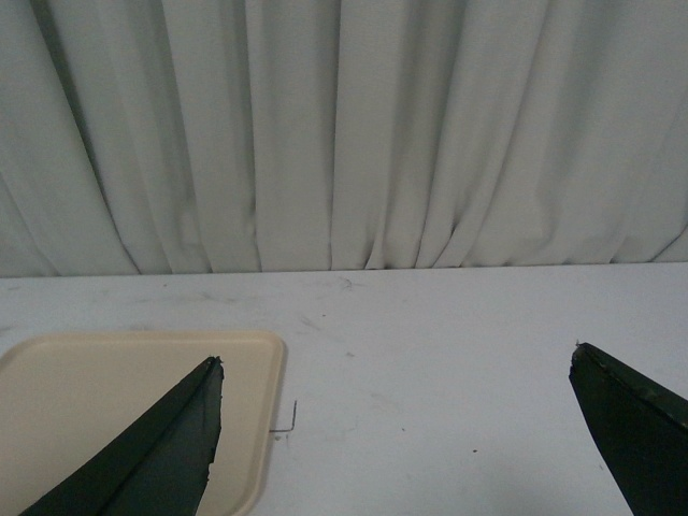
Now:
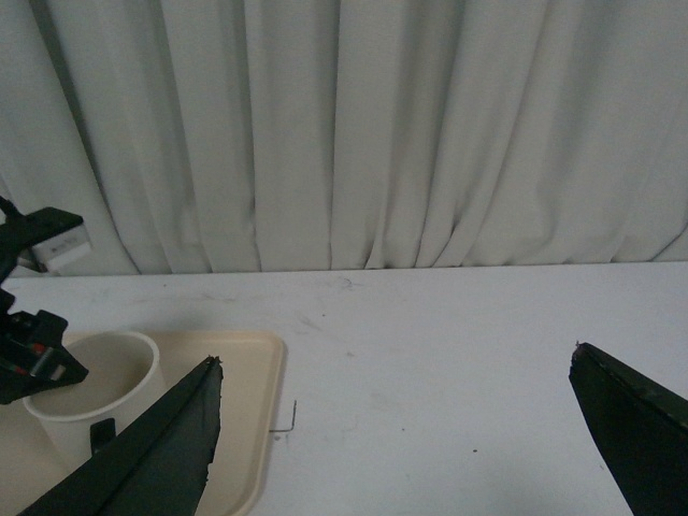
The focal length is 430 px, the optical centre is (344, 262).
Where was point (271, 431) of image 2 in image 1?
[271, 431]
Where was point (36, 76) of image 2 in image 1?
[36, 77]
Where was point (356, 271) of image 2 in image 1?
[356, 271]
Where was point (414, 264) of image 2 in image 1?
[414, 265]
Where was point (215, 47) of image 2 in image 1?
[216, 48]
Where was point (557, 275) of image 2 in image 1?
[557, 276]
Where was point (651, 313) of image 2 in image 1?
[651, 314]
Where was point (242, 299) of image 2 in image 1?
[242, 299]
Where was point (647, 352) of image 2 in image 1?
[647, 352]
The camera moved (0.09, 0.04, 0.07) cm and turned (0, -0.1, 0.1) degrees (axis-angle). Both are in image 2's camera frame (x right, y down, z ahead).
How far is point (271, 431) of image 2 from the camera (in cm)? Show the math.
Match in image 1: (271, 431)
Lens distortion: small
With the camera's turn undone = (271, 431) rotated by (0, 0.1, -0.1) degrees = (272, 431)
Parallax in x = 272 - 271 = 1 px, too small to triangulate
Depth by eye ≈ 38.6 cm
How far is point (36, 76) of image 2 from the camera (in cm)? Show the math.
Match in image 1: (36, 77)
Lens distortion: small
With the camera's turn undone = (36, 77) rotated by (0, 0.1, -0.1) degrees = (37, 78)
Parallax in y = 78 - 76 = 2 px, too small to triangulate
Depth by eye ≈ 44.8 cm
